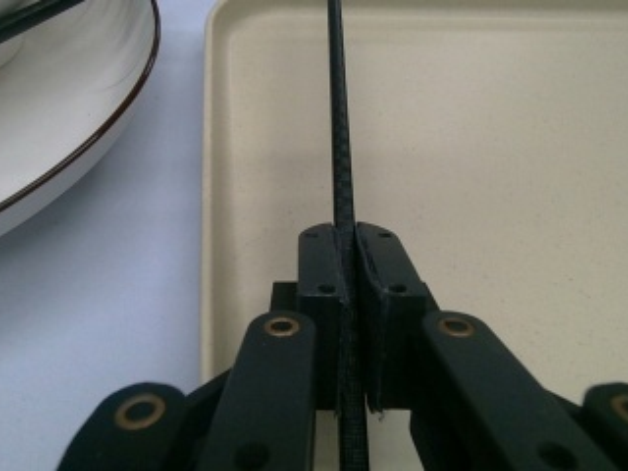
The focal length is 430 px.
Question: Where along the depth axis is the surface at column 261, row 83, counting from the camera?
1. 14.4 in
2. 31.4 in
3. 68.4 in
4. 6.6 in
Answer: 4. 6.6 in

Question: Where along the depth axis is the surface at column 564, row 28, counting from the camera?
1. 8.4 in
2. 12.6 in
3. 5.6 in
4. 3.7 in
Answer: 1. 8.4 in

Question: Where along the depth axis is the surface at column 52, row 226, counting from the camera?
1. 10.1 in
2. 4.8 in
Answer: 2. 4.8 in

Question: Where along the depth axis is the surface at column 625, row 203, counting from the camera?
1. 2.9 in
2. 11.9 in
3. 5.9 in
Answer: 3. 5.9 in

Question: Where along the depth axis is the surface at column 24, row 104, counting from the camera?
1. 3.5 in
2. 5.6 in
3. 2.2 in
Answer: 2. 5.6 in

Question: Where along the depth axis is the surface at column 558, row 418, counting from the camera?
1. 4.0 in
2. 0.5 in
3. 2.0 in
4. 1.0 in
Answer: 3. 2.0 in

